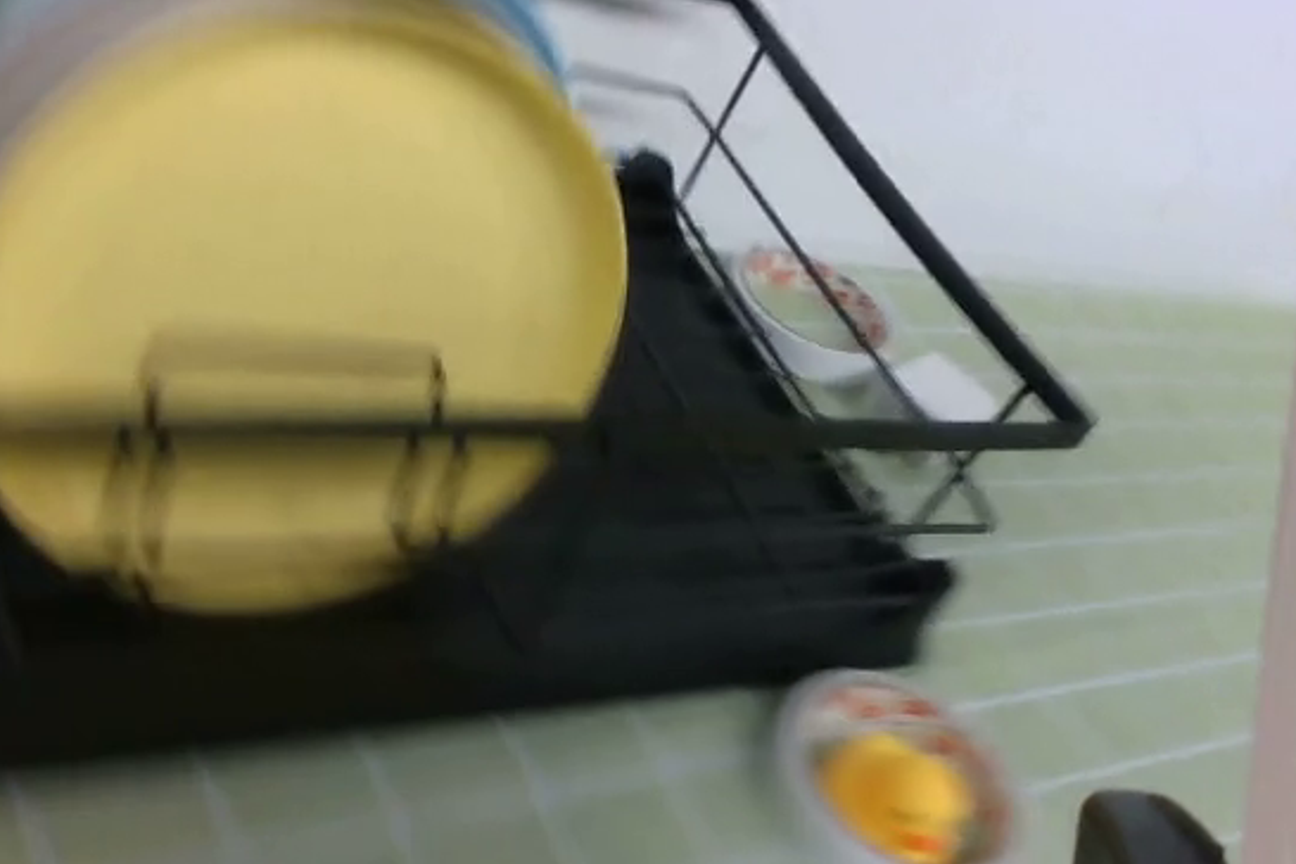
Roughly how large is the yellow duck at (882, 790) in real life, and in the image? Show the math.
Physical size ≈ 5.4 cm
Opposite edges: (826, 760), (962, 833)
Size in the image = √((962 - 826)² + (833 - 760)²) = 154 px
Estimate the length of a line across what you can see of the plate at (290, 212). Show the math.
Physical size ≈ 18.7 cm
Opposite edges: (18, 523), (530, 70)
Size in the image = √((530 - 18)² + (523 - 70)²) = 684 px
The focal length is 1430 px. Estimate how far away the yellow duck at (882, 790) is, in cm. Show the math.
Distance = focal length · physical size / size in the image = 1430 · 5.4 / 154 = 50.1 cm
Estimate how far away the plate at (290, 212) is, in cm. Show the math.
Distance = focal length · physical size / size in the image = 1430 · 18.7 / 684 = 39.1 cm
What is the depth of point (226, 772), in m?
0.440
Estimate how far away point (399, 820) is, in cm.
45.0
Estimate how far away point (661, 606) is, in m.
0.522
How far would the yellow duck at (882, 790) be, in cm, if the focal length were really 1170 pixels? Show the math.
Distance = focal length · physical size / size in the image = 1170 · 5.4 / 154 = 41.0 cm
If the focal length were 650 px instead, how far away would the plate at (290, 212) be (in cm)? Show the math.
Distance = focal length · physical size / size in the image = 650 · 18.7 / 684 = 17.8 cm
